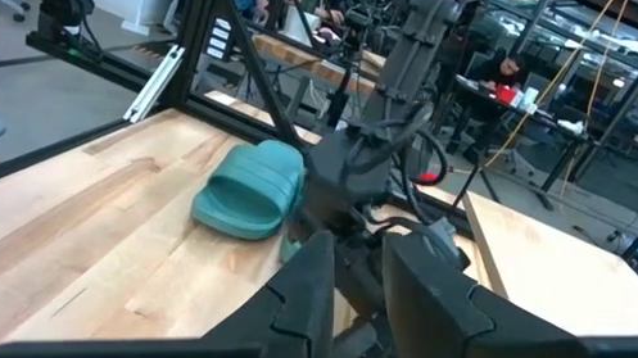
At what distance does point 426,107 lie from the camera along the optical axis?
390 mm

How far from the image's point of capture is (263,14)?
6.178ft

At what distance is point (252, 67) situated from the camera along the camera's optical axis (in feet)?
2.24

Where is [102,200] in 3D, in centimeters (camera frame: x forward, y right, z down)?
(44.6, -23.0, 2.3)

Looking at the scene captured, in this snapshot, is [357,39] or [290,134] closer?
[290,134]

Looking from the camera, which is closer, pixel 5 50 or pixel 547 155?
pixel 5 50

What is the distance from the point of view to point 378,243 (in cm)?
35.7

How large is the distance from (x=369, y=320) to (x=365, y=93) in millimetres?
1402

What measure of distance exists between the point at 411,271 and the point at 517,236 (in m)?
0.36

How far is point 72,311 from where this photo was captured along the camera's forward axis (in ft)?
1.05

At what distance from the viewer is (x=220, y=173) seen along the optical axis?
496 mm

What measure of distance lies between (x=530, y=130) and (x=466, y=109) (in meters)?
0.76

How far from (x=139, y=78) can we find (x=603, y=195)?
4.66 meters

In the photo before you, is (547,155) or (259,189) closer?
(259,189)

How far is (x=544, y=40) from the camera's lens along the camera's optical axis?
4060 mm

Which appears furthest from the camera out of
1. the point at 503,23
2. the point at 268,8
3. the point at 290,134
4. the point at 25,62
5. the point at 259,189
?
the point at 503,23

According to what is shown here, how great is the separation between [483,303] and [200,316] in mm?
335

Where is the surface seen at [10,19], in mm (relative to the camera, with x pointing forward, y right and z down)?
(3226, -2367, -1223)

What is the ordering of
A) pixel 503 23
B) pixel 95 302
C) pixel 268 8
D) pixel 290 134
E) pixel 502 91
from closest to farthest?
1. pixel 95 302
2. pixel 290 134
3. pixel 268 8
4. pixel 502 91
5. pixel 503 23

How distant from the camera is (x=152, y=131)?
628 millimetres

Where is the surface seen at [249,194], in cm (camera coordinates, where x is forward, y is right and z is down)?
(49.4, -8.1, 1.8)

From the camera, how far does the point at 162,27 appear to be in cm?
408.0

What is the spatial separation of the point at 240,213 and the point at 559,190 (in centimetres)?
454.5
